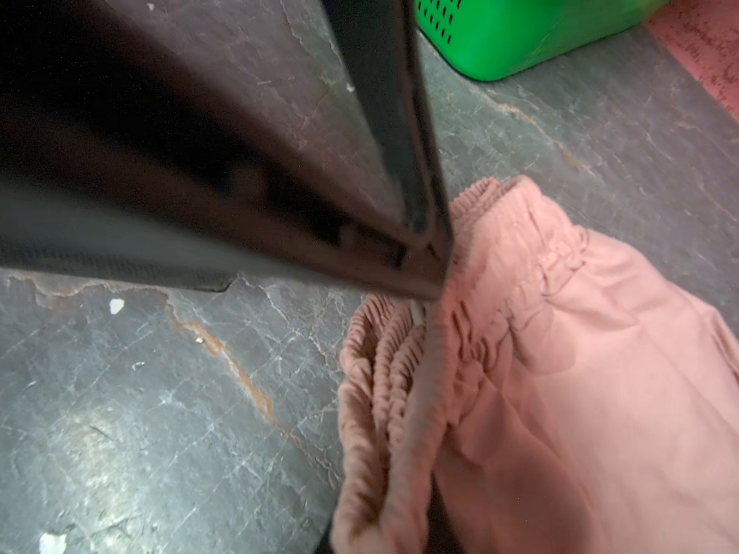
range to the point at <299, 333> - 0.15m
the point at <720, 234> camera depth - 0.24m
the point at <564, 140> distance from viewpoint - 0.24m
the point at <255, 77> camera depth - 0.20m
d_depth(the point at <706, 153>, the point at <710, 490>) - 0.13m
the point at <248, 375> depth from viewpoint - 0.14m
